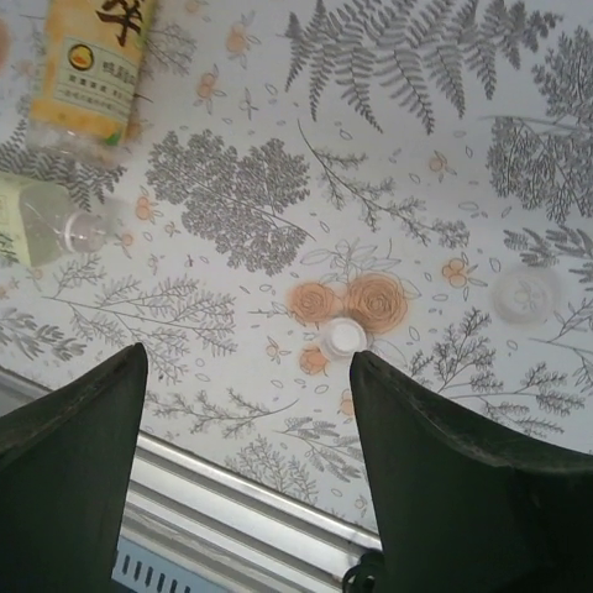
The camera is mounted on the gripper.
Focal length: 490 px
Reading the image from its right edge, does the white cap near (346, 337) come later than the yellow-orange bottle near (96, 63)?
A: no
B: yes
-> A
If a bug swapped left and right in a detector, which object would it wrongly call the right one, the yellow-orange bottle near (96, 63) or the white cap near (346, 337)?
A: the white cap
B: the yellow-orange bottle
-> B
